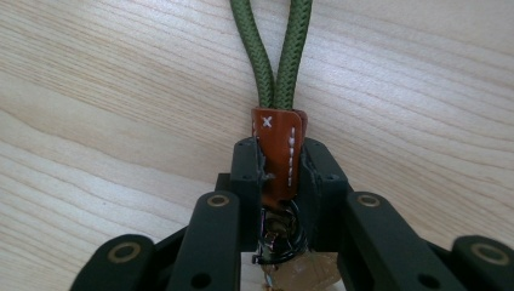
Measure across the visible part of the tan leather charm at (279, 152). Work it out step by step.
Actual size ≈ 3.0 cm
Edges: (279, 110), (279, 200)
Size in the image = 200 − 110 = 90 px
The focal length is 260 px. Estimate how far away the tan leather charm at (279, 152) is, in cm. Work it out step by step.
Distance = focal length × actual size / size in the image = 260 × 3.0 / 90 = 8.7 cm
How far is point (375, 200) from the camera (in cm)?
7.0
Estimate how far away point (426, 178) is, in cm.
11.1
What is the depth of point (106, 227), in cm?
12.4
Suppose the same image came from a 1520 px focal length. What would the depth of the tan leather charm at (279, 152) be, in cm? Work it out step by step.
Distance = focal length × actual size / size in the image = 1520 × 3.0 / 90 = 50.7 cm
